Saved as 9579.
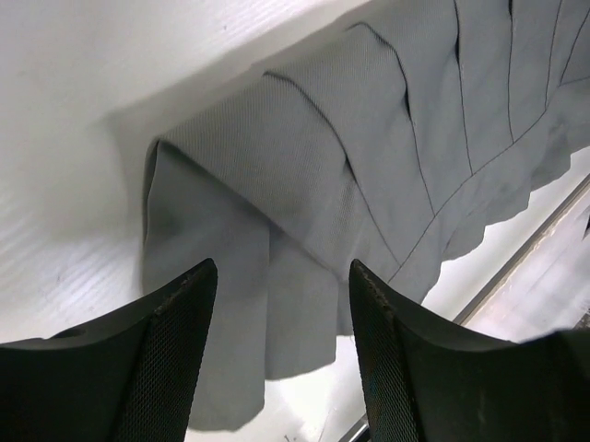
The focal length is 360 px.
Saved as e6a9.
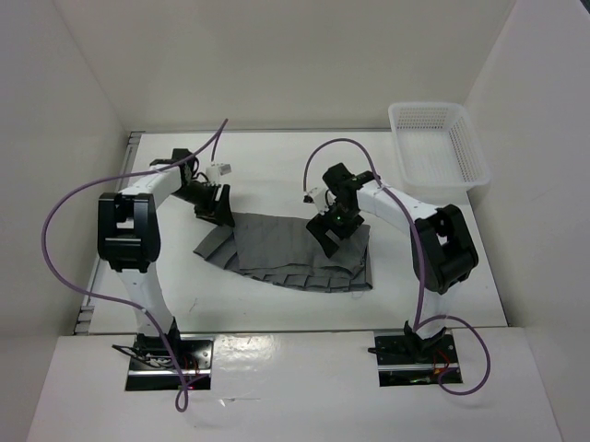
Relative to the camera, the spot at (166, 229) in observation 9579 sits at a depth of 15.5 centimetres.
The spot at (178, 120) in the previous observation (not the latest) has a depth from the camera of 14.4 centimetres.
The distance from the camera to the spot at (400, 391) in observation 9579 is 7.4 centimetres.
